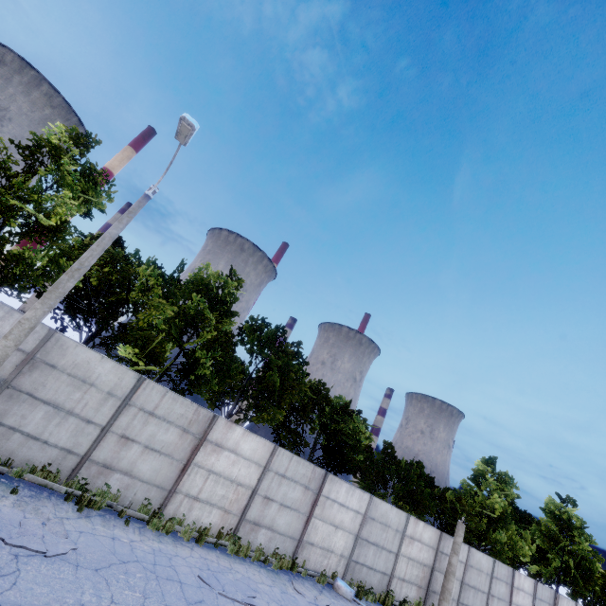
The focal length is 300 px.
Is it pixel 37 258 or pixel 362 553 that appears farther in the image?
pixel 362 553

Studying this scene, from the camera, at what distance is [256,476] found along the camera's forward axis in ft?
40.0

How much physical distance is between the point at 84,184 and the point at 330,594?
20.1 metres

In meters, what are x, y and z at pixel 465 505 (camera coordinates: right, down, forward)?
(11.69, 14.55, 21.81)

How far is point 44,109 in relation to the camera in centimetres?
6706

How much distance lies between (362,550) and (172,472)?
10.0 m

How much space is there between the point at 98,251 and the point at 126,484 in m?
7.56

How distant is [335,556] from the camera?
13.6 meters

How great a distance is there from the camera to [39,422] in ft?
29.7

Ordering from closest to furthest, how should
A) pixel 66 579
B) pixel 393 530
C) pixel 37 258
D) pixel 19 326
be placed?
pixel 66 579 → pixel 19 326 → pixel 37 258 → pixel 393 530

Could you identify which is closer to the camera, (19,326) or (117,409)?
(19,326)

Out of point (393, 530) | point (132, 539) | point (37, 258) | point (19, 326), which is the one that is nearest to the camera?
point (19, 326)

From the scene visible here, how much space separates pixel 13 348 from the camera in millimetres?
7680

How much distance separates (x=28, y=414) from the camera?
8.96 meters

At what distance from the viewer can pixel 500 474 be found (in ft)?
81.7

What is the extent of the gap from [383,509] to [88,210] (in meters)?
20.7

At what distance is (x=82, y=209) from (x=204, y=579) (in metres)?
14.4

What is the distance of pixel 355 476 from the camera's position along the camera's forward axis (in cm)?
2264

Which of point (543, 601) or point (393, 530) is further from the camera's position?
point (543, 601)

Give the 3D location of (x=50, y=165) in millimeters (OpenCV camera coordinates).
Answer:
(-10599, -5787, 12727)

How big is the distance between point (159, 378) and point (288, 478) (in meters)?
7.49

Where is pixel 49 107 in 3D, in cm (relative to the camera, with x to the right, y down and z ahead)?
(-5648, -4360, 6756)

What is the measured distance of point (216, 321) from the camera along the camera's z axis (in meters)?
15.1
